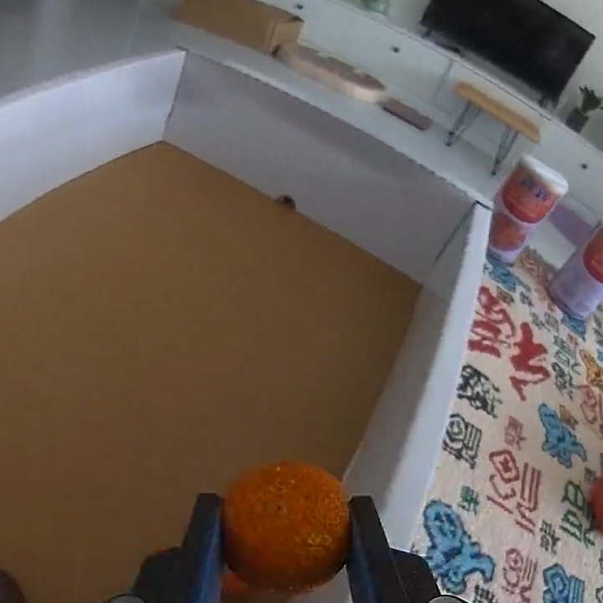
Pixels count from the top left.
Looking at the orange mandarin and the white box, what sits nearer the lens is the orange mandarin.
Measured across, the orange mandarin comes to 2.8 cm.
The Euclidean distance from the white box @ (x=446, y=316) to the orange mandarin @ (x=286, y=525) measures 18.9 cm.
